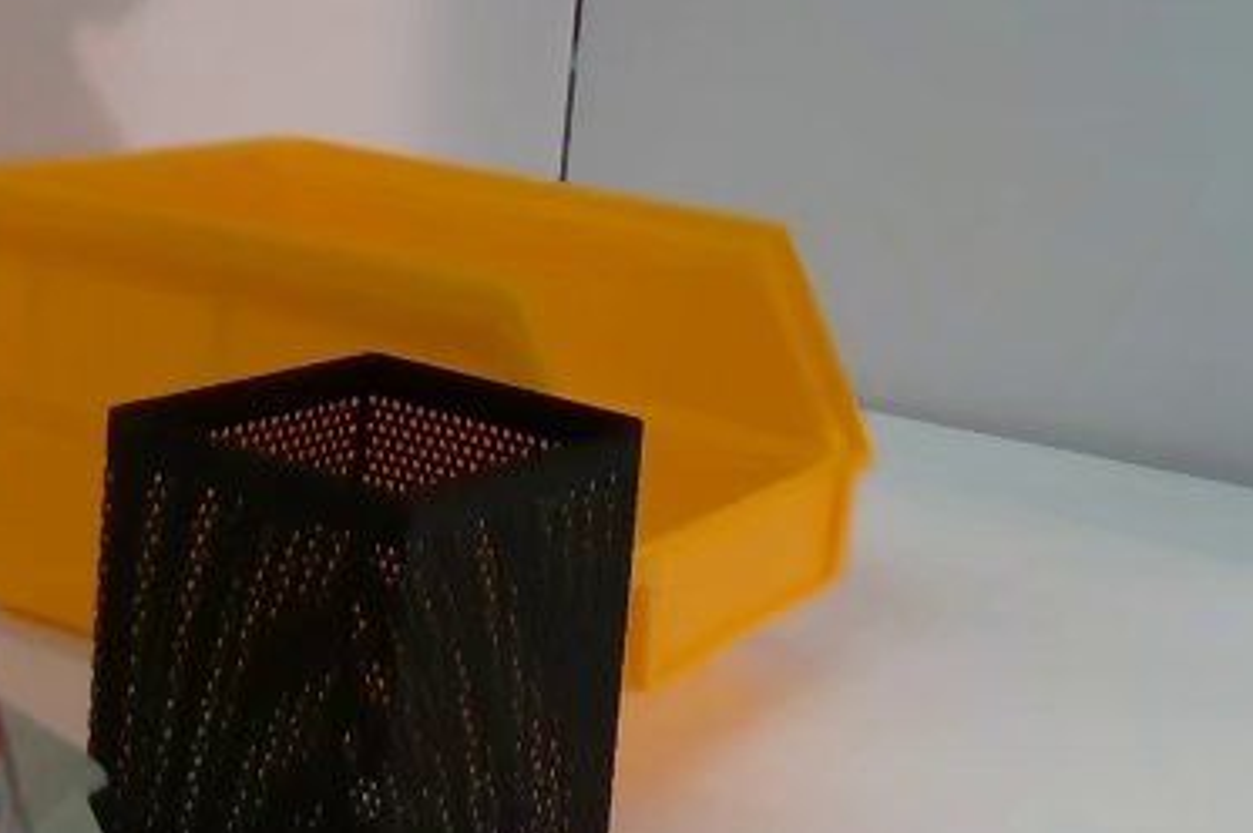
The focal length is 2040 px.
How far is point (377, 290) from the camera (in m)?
0.468
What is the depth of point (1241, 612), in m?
0.649
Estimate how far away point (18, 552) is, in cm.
53.5
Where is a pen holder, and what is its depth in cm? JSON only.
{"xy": [367, 670], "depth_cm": 34.0}
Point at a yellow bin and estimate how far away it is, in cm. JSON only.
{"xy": [387, 310], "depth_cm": 46.7}
